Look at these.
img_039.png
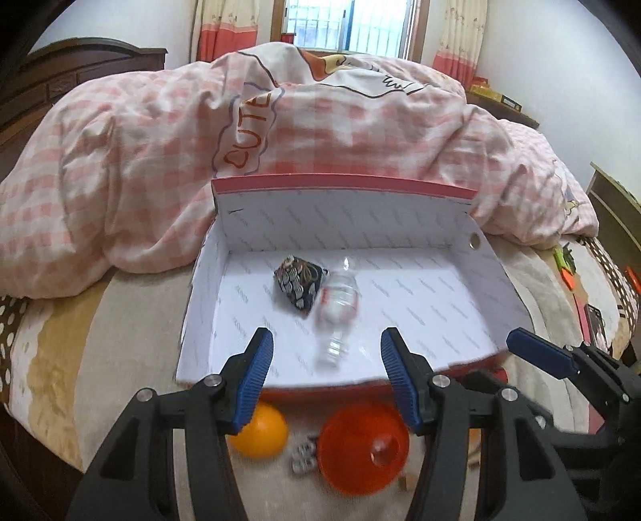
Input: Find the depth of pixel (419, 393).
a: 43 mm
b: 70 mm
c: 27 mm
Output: b
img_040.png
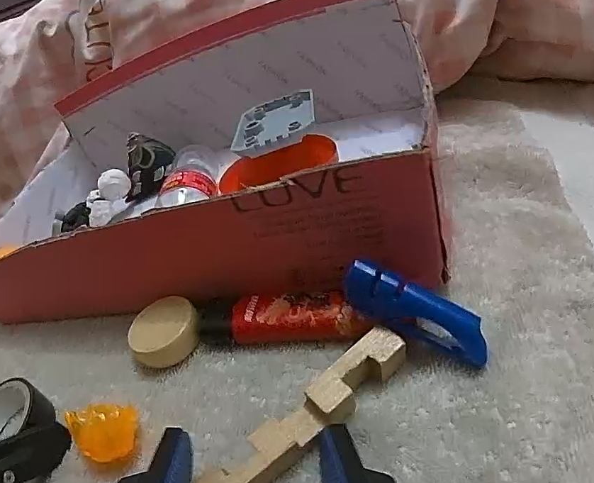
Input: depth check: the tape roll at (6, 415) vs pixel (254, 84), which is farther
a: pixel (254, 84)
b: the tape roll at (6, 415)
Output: a
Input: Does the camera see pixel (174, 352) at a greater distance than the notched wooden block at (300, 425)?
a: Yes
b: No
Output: a
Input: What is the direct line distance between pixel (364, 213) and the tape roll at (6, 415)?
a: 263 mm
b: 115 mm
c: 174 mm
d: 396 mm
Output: c
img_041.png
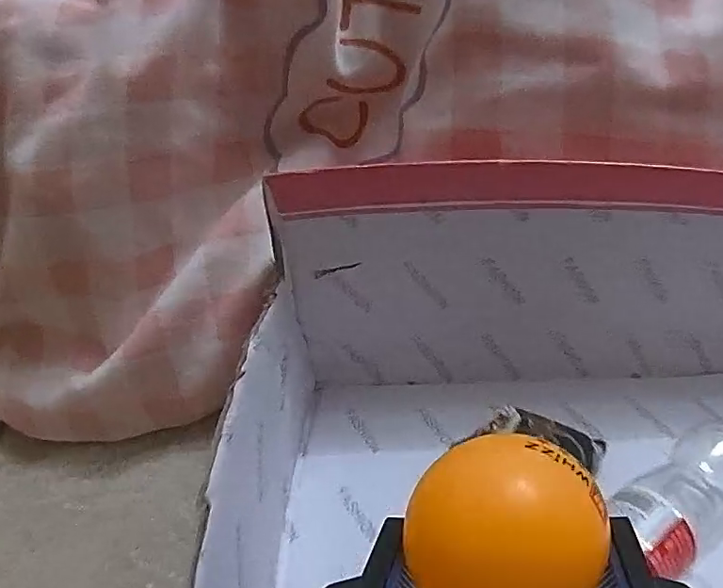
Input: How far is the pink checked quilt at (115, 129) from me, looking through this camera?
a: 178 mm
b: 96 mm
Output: a
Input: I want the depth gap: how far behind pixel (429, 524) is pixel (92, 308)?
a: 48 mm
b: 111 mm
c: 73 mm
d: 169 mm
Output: b
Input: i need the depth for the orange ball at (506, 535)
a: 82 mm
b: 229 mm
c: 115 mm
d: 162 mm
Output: a
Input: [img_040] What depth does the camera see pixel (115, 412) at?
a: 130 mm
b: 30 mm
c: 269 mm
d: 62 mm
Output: a
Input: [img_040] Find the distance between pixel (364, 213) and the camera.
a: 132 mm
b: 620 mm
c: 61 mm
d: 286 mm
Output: a
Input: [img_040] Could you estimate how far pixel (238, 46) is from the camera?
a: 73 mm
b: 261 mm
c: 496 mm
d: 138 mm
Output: b
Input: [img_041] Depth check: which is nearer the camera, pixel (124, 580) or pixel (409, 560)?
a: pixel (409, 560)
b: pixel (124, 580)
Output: a
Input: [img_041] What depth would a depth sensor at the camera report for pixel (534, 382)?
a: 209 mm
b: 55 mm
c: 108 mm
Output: a
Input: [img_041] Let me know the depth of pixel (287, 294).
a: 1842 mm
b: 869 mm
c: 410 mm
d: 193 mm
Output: d
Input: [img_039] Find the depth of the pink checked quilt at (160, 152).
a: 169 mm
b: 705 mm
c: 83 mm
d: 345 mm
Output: a
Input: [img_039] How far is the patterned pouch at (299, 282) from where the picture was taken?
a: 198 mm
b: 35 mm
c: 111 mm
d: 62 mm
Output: a
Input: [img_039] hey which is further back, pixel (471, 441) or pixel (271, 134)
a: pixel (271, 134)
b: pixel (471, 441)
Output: a
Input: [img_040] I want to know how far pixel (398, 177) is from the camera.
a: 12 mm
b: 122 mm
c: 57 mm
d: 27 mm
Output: b
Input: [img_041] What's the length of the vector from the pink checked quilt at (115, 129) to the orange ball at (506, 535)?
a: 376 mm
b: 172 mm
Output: b
